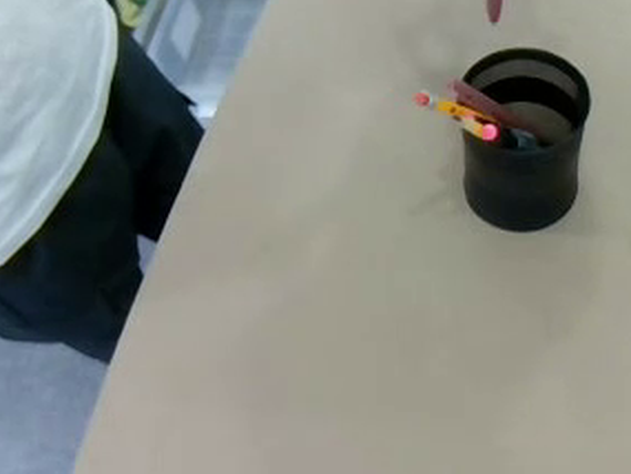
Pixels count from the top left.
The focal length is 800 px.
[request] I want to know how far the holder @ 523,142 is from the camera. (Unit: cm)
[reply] Approximately 47.4 cm.
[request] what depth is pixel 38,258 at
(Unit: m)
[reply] Approximately 0.812 m.
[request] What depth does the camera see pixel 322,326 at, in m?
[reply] Approximately 0.541 m.
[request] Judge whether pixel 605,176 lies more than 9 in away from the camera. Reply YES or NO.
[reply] YES.
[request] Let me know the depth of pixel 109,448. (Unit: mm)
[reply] Approximately 532 mm.
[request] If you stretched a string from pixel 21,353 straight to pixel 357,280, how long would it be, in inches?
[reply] Approximately 53.4 in.
